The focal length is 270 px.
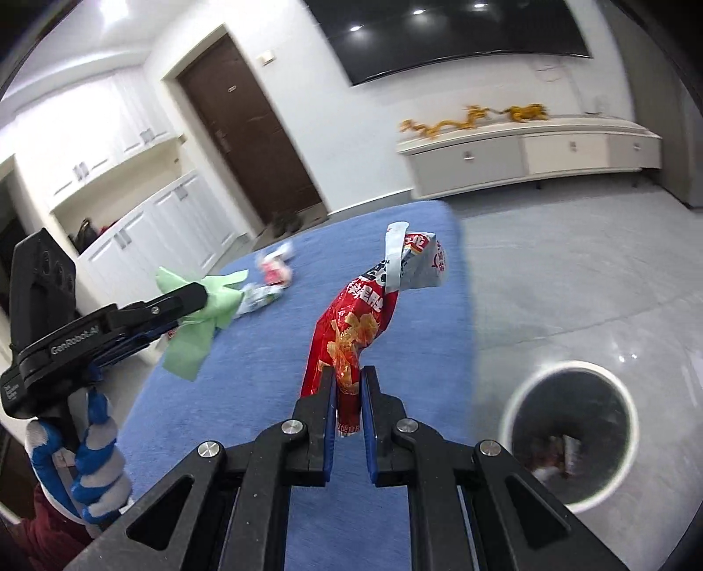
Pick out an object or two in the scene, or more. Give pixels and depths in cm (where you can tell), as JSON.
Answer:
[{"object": "red snack bag", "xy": [356, 325], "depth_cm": 10.9}, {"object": "green wrapper", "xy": [197, 325], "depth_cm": 17.4}, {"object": "brown door", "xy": [246, 128], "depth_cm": 190.8}, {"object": "white-rimmed trash bin", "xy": [571, 434]}]

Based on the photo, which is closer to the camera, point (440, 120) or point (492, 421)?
point (492, 421)

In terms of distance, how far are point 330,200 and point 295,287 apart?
1.455m

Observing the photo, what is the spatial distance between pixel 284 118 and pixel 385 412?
5.788 ft

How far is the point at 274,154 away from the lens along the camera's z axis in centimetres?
207.2

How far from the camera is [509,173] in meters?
1.063

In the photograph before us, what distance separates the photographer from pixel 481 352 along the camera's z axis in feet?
2.313

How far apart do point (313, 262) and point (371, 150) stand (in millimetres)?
1290

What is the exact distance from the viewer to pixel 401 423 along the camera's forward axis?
78mm

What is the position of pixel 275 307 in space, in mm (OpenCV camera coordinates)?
(-111, 2, 409)

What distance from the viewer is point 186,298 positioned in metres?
0.155

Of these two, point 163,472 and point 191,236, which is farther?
point 191,236

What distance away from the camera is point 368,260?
389 mm

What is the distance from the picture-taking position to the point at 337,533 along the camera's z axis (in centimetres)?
14.8

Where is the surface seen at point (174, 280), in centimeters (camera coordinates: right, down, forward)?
(-12.7, -1.8, 16.9)

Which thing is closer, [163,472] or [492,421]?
[163,472]

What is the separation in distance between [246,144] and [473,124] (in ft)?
6.311

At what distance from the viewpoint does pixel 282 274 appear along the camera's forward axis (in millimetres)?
429
